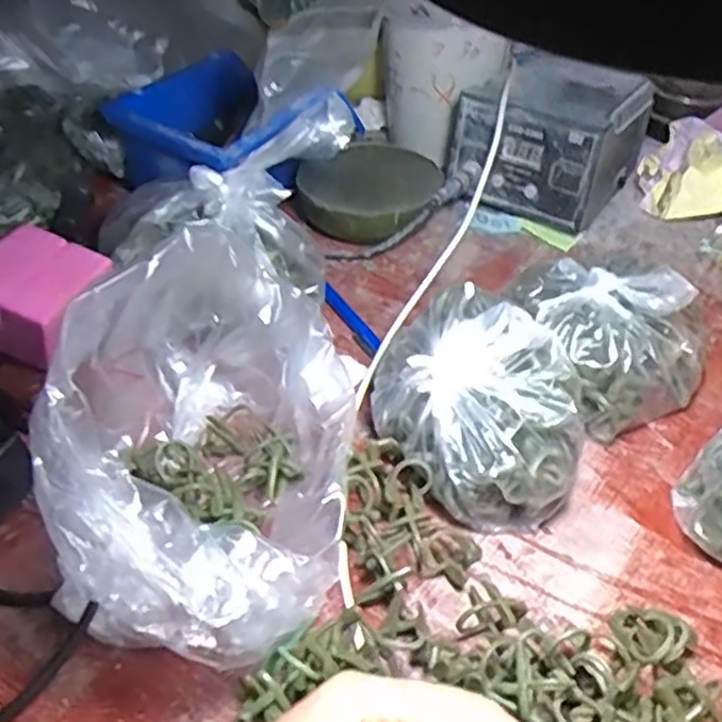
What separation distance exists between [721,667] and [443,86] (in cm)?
45.0

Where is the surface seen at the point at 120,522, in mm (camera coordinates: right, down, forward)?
(-98, 66, 294)

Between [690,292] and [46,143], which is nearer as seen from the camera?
[690,292]

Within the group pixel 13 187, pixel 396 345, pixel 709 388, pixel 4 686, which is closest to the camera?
pixel 4 686

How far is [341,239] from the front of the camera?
0.535 metres

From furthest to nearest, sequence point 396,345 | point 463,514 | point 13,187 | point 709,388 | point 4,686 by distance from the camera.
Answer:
point 13,187, point 709,388, point 396,345, point 463,514, point 4,686

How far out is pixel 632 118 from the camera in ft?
1.809

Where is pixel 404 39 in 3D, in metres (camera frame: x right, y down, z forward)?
(0.034, -0.252, 0.566)

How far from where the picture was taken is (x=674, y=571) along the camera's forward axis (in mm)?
356

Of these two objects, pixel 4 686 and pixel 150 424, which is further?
pixel 150 424

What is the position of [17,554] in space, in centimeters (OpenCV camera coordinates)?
(-17.1, 9.6, 36.1)

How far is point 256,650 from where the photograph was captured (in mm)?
295

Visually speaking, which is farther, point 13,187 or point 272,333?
point 13,187

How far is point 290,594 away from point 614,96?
17.67 inches

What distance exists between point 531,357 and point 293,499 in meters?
0.143

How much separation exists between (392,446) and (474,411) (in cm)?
5.7

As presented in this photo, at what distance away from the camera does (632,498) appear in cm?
38.7

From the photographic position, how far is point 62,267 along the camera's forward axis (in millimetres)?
439

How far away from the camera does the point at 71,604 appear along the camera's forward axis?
322 millimetres

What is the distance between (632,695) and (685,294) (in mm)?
203

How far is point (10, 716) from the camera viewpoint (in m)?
0.297

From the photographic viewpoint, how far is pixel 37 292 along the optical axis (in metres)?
0.413

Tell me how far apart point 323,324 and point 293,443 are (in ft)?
0.227
